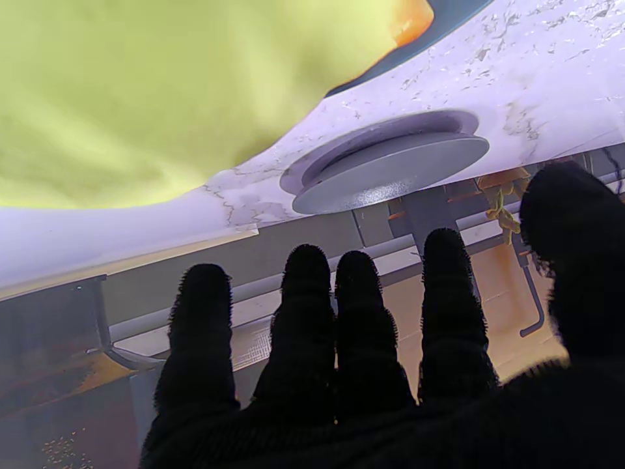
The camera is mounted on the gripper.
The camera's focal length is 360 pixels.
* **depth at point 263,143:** 13.8 cm.
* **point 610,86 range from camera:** 26.9 cm.
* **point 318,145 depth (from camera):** 23.7 cm.
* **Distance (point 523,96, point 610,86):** 10.2 cm.
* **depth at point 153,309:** 44.7 cm.
